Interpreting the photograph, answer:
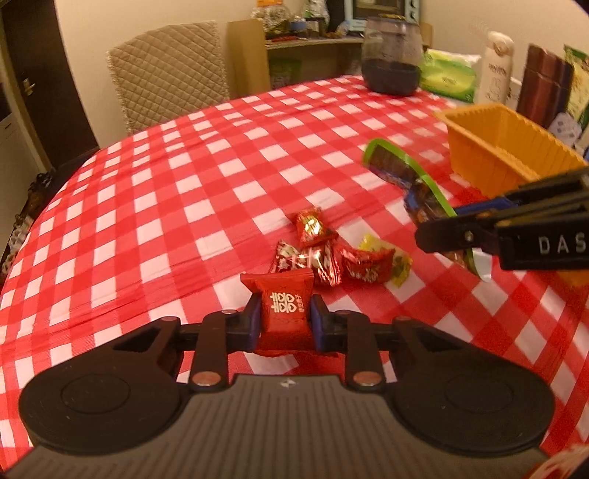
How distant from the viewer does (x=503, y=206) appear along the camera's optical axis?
0.417ft

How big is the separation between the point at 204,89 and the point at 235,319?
1042mm

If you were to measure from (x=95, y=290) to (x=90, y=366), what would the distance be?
18.6 cm

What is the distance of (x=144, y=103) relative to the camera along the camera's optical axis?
2.740 feet

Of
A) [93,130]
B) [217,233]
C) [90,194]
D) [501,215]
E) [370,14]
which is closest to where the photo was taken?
[501,215]

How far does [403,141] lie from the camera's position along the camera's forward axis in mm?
331

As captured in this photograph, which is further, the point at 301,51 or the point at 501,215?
the point at 301,51

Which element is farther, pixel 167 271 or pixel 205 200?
pixel 205 200

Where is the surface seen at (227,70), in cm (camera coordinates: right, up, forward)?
(-27.2, 74.5, 109.1)

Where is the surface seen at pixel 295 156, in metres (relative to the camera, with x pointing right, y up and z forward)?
(0.010, 0.089, 0.315)

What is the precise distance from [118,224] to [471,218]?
0.310 meters

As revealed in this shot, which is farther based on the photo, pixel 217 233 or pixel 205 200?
pixel 205 200

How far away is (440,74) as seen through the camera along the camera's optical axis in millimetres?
468

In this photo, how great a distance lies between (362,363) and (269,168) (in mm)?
261

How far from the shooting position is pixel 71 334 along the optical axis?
16.7 cm

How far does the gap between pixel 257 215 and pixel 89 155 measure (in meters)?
2.866

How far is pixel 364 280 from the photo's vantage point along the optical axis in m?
0.192

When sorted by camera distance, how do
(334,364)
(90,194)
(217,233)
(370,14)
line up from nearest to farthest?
(334,364), (217,233), (90,194), (370,14)

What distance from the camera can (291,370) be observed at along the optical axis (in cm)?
15.3

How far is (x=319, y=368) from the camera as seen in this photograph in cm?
15.2

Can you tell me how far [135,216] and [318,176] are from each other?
202mm

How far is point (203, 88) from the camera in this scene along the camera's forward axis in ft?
2.995

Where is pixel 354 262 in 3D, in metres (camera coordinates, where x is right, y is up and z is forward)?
(0.045, -0.020, 0.177)
